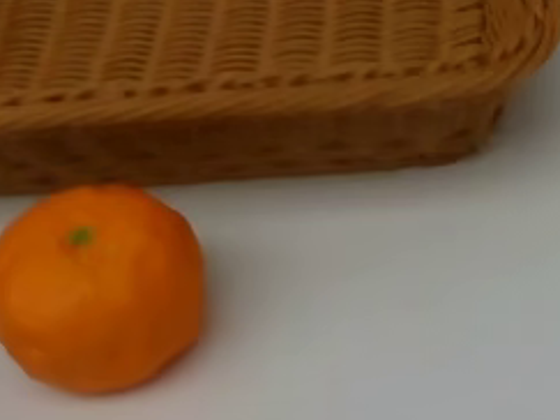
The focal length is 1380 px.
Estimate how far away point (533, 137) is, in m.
0.532
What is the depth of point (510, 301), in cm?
47.8
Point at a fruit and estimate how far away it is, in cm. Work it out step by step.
Location: (95, 275)
Endpoints: (94, 188), (94, 391)
Span in the image = 391 - 188 = 203 px
Real span ≈ 6.7 cm
Distance from the camera = focal length * real span / span in the image = 1380 * 6.7 / 203 = 45.5 cm
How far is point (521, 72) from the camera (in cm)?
46.5
